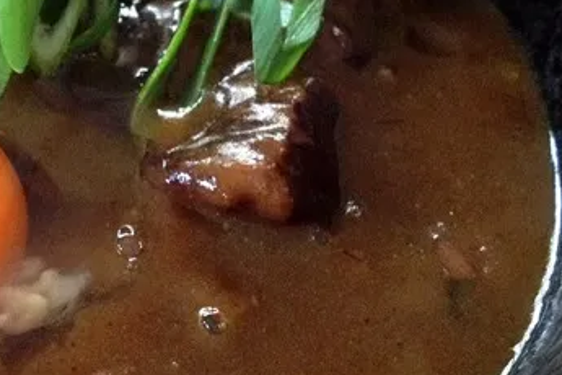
* **measured depth of the piece of braised meat @ (258, 152):** 274 millimeters
* **the surface at (48, 185) camera depth:** 281 millimeters
* **the surface at (316, 277) depth from viewpoint:** 273 millimeters
* **the surface at (251, 247) camera range:** 277 millimeters
* **the surface at (119, 216) depth from viewpoint:** 278 millimeters
